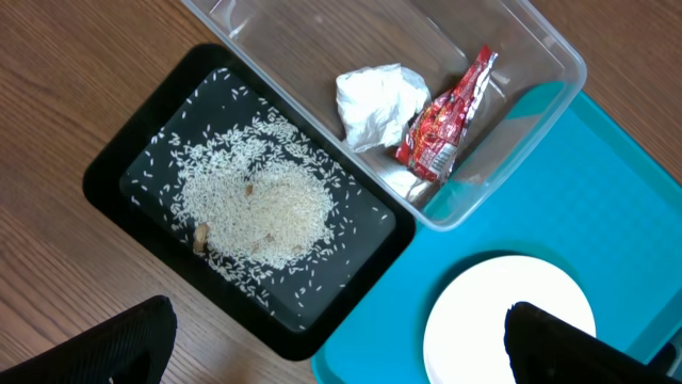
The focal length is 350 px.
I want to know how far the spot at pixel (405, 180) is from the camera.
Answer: Roughly 0.365 m
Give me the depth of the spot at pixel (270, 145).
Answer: Roughly 0.355 m
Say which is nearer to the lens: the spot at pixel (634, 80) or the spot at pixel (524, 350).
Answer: The spot at pixel (524, 350)
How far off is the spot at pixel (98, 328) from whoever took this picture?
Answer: Roughly 0.072 m
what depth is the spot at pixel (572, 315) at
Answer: Roughly 0.376 m
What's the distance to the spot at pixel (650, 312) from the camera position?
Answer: Roughly 0.390 m
